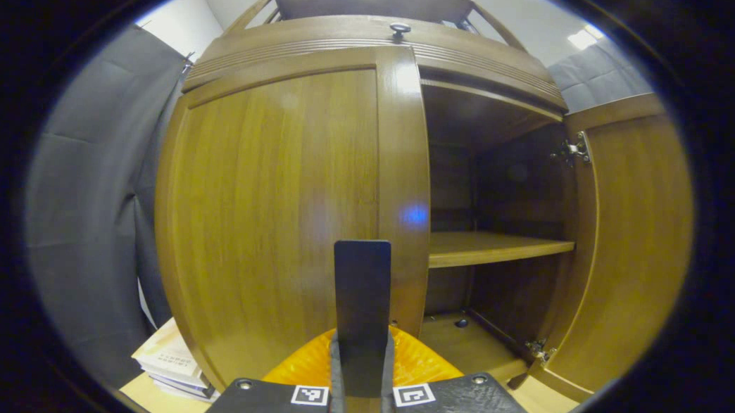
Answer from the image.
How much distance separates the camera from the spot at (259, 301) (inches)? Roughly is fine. 7 in from the camera.
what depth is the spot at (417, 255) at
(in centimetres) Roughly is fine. 16 cm, roughly.
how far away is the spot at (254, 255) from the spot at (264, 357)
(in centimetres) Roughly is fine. That's roughly 14 cm.
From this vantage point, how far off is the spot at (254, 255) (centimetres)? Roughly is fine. 17 cm, roughly.
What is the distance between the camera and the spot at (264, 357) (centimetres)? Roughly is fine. The spot at (264, 357) sits about 17 cm away.
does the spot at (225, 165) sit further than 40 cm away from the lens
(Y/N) N
